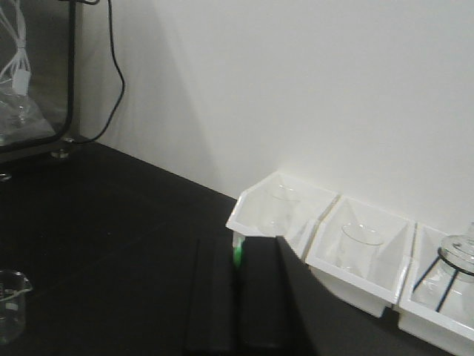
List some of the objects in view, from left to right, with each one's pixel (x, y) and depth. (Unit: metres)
- glass beaker: [14, 285]; 0.466 m
- clear plastic bag: [21, 119]; 0.866 m
- green object: [238, 251]; 0.113 m
- glass beaker: [281, 200]; 0.823 m
- white plastic tray: [314, 202]; 0.833 m
- glass beaker: [359, 244]; 0.659 m
- white plastic tray: [381, 288]; 0.595 m
- white plastic tray: [451, 329]; 0.550 m

